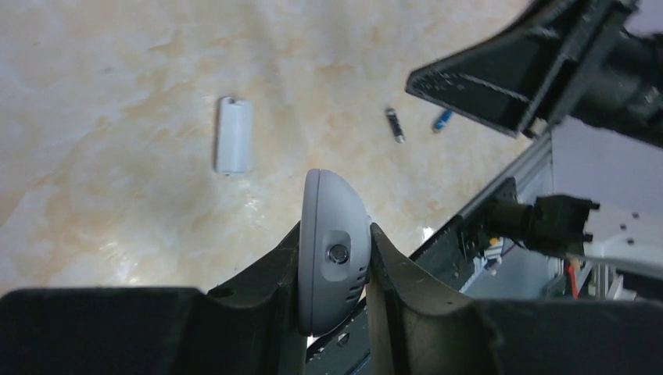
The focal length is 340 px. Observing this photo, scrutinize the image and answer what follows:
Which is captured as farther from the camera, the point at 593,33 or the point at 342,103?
the point at 342,103

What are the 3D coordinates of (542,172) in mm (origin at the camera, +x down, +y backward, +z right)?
(-34, -743, 456)

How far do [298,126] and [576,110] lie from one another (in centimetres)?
21.6

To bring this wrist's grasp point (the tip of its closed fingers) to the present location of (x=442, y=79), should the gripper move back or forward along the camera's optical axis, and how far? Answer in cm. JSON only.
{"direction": "forward", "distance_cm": 7.8}

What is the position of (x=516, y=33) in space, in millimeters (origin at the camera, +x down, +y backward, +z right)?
(-93, -202, 108)

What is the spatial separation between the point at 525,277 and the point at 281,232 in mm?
648

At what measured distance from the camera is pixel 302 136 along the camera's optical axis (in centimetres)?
32.0

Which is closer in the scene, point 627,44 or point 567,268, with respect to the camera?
point 627,44

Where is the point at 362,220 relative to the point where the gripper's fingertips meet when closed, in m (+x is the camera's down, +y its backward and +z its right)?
(-0.009, 0.048, 0.008)

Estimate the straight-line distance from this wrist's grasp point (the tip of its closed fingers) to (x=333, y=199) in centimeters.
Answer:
6.0

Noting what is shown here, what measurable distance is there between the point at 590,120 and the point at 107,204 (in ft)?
1.082

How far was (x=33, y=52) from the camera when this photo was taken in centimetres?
19.1

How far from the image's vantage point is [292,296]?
84mm

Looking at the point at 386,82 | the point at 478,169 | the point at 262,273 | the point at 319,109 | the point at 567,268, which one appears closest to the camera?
the point at 262,273

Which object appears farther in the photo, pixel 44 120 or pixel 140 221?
pixel 140 221

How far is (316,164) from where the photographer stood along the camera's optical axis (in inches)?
13.14

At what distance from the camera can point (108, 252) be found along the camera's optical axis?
0.226 m

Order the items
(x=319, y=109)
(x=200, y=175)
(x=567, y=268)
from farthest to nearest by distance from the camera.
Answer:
(x=567, y=268), (x=319, y=109), (x=200, y=175)

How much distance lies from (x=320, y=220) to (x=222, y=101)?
0.206m

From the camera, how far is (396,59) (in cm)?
39.4

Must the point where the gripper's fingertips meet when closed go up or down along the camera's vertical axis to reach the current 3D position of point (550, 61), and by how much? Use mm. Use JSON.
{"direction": "up", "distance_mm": 94}

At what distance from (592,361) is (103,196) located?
0.855ft

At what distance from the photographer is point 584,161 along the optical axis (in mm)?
725

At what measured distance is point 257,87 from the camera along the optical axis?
0.931ft

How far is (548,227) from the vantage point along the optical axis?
18.61 inches

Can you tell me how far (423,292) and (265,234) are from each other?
24.4cm

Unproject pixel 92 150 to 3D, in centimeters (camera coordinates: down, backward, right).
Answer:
(-2.4, -21.4, -15.7)
